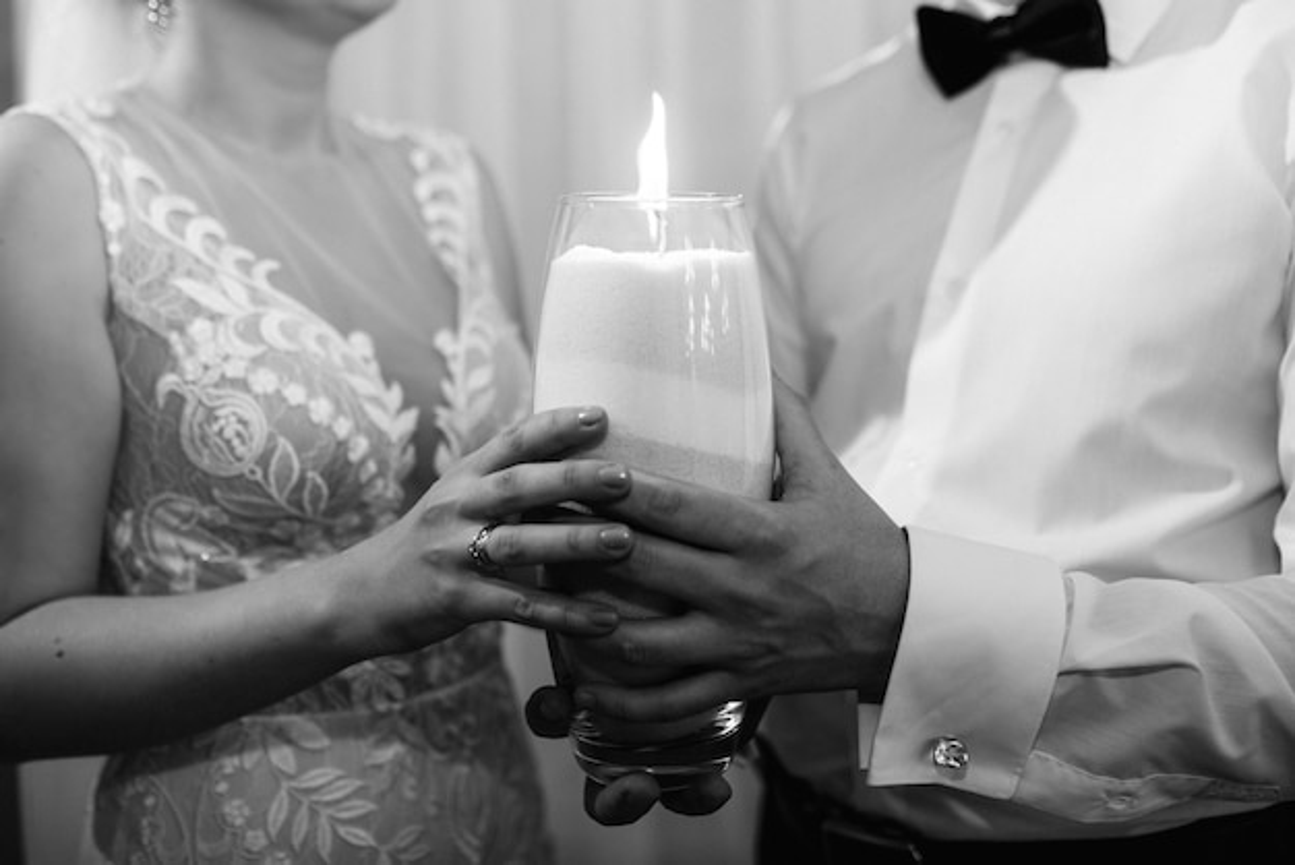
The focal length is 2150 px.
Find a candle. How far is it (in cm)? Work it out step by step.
Pixel: (658, 398)
Endpoints: (658, 100), (658, 777)
Size in the image = 777 − 100 = 677 px
Actual size ≈ 28.6 cm
Depth = focal length × actual size / size in the image = 2150 × 28.6 / 677 = 90.8 cm
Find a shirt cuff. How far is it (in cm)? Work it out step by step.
Pixel: (969, 667)
Endpoints: (936, 783), (1000, 547)
Size in the image = √((1000 − 936)² + (783 − 547)²) = 245 px
Actual size ≈ 11.6 cm
Depth = focal length × actual size / size in the image = 2150 × 11.6 / 245 = 101.8 cm
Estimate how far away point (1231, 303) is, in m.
1.130
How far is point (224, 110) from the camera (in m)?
1.329
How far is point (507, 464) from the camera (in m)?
0.916
